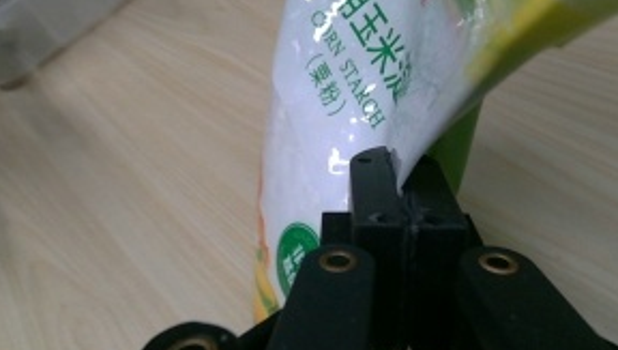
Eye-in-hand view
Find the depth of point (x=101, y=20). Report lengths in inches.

14.8

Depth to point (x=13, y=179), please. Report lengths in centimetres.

30.3

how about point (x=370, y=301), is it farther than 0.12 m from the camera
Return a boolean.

False

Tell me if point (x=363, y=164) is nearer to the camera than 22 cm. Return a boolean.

True

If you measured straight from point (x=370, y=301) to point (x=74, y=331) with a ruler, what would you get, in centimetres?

20.9

